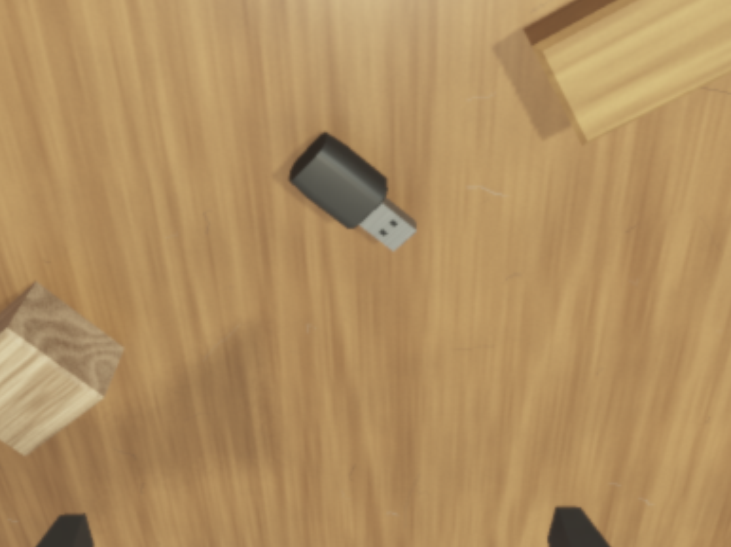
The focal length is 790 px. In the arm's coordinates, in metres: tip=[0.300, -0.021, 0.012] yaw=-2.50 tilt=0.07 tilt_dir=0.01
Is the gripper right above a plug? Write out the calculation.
Plug: pixel (351, 190)
Spot straight below the gripper: (344, 198)
Offset right in the image ≈ 0.002 m
Offset up in the image ≈ 0.002 m
Image right, in the arm's axes = (cos(yaw), sin(yaw)) = (cos(-2.50), sin(-2.50)) = (-0.801, -0.598)
Image up, in the arm's axes = (-sin(yaw), cos(yaw)) = (0.598, -0.801)
Move = offset right × image right + offset up × image up = 0.002 × (-0.801, -0.598) + 0.002 × (0.598, -0.801) = (0.000, -0.003) m
Goal = tip + move = (0.300, -0.021) + (0.000, -0.003) = (0.300, -0.024) m
Distance to move = √(0.000² + (-0.003)²) = 0.003 m
Lined up (within 0.02 m)? 0.003 < 0.02, so yes
